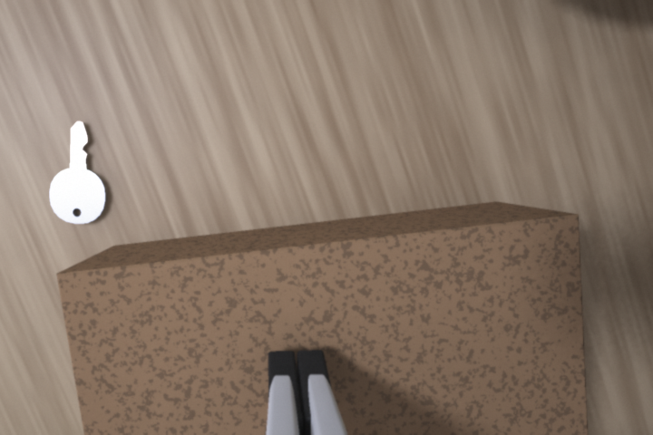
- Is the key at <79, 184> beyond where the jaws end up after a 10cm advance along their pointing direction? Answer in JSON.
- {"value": false}
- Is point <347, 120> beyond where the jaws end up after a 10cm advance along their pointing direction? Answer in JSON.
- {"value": false}
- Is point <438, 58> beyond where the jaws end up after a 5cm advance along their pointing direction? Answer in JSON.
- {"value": true}
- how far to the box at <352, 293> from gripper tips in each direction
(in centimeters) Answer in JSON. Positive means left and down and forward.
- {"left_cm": -1.9, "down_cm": -2.2, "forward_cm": 1.0}
